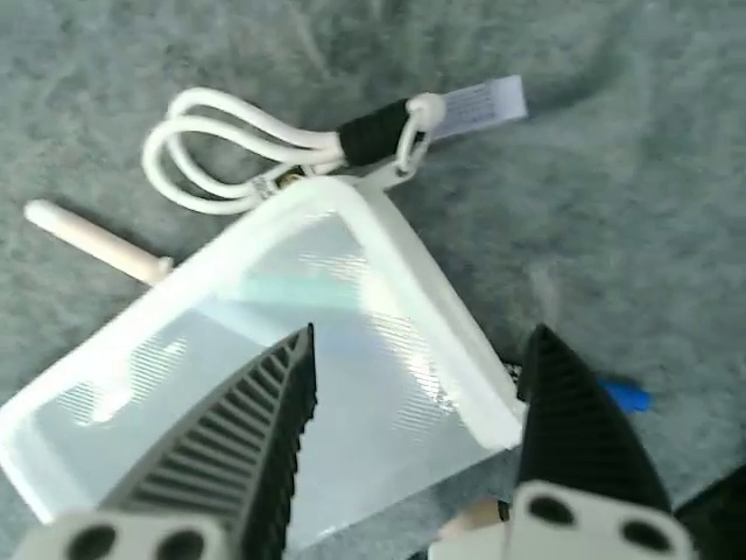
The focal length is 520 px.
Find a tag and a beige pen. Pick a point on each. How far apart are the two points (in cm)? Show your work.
Tag: at (481, 103), depth ≈ 20.6 cm
Beige pen: at (93, 240), depth ≈ 22.0 cm
Offset in the image plane ≈ 16.7 cm
Depth offset = 22.0 − 20.6 = 1.4 cm
Straight-line distance = √(offset in the image plane² + depth offset²) = √(16.7² + 1.4²) = 16.8 cm
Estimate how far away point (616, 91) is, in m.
0.203
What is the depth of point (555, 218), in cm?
21.5
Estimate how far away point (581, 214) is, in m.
0.213
